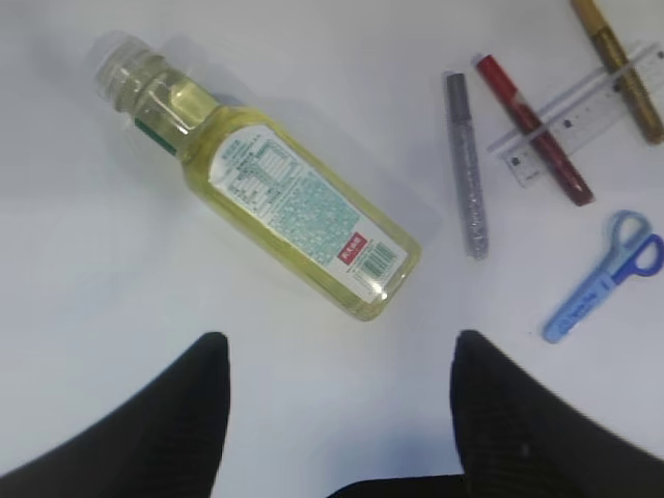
**Question:** Ignoring left-right and up-down, how far ahead of the fingers along the gripper's pointing direction is the bottle seen at <271, 202>? Tell me briefly.
**Answer:** 16.0 centimeters from the fingertips.

**Question:** Work out how far left or right the bottle seen at <271, 202> is from the claw. Tell me briefly.
**Answer:** Should be 3.6 centimeters to the left.

